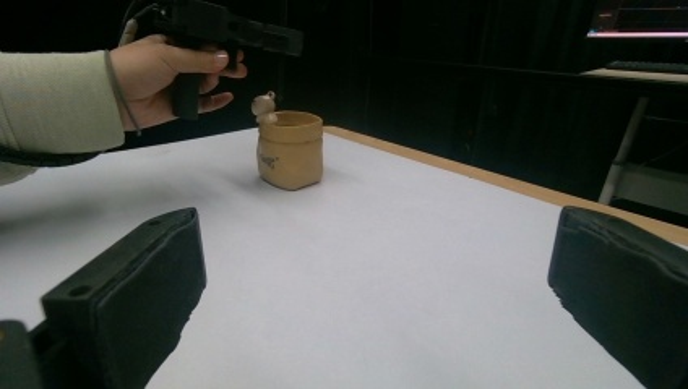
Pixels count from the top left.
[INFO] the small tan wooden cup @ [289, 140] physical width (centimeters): 7.6
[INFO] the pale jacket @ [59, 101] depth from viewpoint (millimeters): 299
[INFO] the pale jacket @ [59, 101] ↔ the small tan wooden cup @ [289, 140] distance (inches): 8.1
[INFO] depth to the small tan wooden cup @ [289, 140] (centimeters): 38.8
